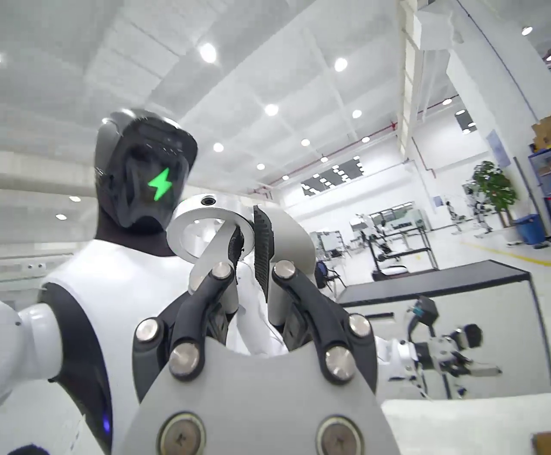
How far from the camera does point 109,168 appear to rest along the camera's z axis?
1.111 ft

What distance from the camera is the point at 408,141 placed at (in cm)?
605.8

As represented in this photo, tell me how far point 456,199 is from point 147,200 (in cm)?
742.2

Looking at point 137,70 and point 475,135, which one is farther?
point 475,135

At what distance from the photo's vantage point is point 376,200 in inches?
264.21

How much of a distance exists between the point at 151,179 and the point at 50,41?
386.2 cm

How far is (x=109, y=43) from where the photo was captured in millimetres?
2621

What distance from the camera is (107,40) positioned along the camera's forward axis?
2.58 m

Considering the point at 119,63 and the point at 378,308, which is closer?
the point at 378,308

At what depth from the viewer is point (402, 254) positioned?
16.231 feet

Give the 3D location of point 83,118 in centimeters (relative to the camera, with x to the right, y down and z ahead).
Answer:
(-316.5, -178.9, 352.0)

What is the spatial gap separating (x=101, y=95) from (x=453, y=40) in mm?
6542

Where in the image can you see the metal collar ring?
[202, 207]

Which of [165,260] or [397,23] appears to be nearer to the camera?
[165,260]

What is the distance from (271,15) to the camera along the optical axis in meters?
2.95

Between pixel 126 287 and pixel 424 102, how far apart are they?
764.0 centimetres

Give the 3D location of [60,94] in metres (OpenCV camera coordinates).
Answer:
(-3.142, -1.948, 3.021)

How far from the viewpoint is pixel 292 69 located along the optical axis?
3926mm
